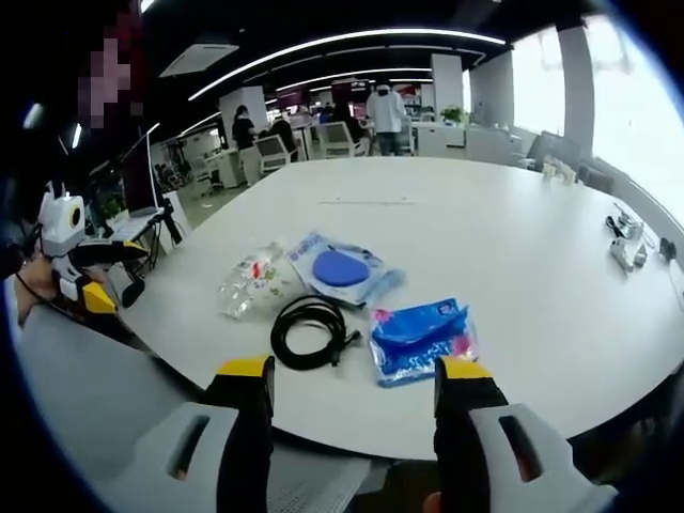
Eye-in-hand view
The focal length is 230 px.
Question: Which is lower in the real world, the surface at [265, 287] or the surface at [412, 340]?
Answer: The surface at [412, 340].

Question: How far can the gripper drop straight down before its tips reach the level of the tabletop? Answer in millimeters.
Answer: About 137 mm.

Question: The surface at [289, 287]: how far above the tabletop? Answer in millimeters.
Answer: About 39 mm.

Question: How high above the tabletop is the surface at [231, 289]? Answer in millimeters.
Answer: About 36 mm.

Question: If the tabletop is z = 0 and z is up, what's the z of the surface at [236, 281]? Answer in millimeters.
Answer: About 43 mm.

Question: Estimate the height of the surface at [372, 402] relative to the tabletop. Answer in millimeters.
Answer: About 0 mm.

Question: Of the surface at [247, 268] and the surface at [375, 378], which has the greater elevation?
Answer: The surface at [247, 268].

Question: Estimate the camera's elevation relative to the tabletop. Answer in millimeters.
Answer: About 260 mm.

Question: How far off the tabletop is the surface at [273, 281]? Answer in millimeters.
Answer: About 55 mm.

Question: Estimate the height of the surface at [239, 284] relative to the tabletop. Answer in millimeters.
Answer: About 41 mm.

